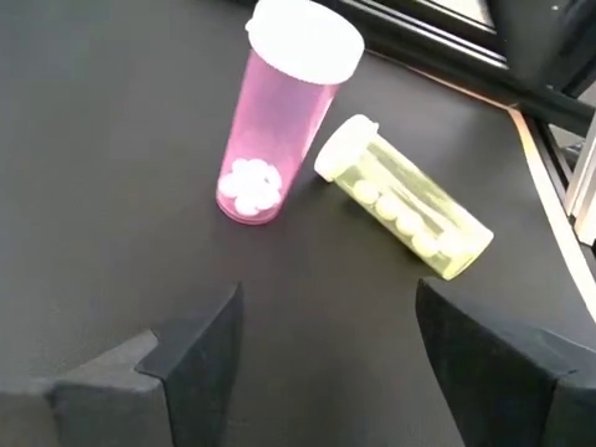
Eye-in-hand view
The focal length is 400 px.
Q1. how much distance between gripper fingers and the white cap at (355,134)
Give it in centimeters. Roughly is fine. Answer in a sentence.
A1. The white cap at (355,134) lies roughly 6 cm from the fingertips.

Q2. For the next grasp on the yellow-green bottle at (360,162), shift left or shift right? Answer in a sentence.
A2. From the hand's current position, the yellow-green bottle at (360,162) is to the right.

Q3. Advance the TCP 8 cm along its approach direction: would it remain short of the yellow-green bottle at (360,162)? Reply YES or NO.
A3. NO.

Q4. What's the camera's distance to the pink bottle at (306,54)? Give it in centimeters. Roughly is fine. Answer in a sentence.
A4. From the viewpoint of this photo, the pink bottle at (306,54) is 9 cm away.

Q5. To get the tool pointing straight at the pink bottle at (306,54), which way do I go and by how much? Give it in centimeters. Roughly is fine. Answer in a sentence.
A5. To face the pink bottle at (306,54) head-on, the hand should translate 1 cm left and 6 cm up.

